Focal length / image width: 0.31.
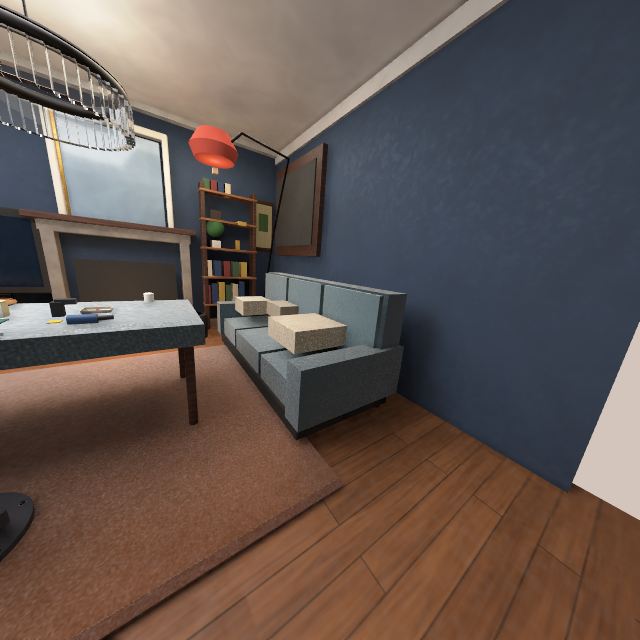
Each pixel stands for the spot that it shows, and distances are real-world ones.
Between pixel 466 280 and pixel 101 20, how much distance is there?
3.62 m

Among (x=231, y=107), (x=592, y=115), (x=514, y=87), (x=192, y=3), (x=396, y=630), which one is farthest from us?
(x=231, y=107)

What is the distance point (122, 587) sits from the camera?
2.731 feet

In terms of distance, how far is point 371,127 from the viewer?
232.0cm

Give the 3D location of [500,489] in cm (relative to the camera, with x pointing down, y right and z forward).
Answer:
(99.7, 106.2, 134.7)

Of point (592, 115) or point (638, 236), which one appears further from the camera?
point (592, 115)

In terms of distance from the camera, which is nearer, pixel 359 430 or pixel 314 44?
pixel 359 430

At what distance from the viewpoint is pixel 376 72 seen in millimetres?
2192

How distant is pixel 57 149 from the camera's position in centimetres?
259.4

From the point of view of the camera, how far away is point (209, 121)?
10.495 ft

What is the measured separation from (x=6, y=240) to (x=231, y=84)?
2.98 meters

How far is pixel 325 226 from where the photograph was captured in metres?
3.07

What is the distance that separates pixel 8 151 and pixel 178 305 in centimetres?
284.3

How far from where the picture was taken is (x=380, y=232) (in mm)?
2329

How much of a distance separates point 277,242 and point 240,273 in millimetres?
841

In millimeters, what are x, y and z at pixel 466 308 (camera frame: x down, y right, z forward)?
(-87, 1105, 1728)

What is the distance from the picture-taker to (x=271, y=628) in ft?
2.55

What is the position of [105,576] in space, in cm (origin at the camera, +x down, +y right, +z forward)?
(96.0, -80.2, 85.7)

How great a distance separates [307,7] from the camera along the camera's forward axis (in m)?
1.68

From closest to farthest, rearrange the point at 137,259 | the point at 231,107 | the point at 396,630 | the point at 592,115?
the point at 396,630 → the point at 592,115 → the point at 231,107 → the point at 137,259

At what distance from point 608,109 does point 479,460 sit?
206.1 cm

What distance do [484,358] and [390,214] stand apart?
150.2cm

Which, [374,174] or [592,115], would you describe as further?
[374,174]
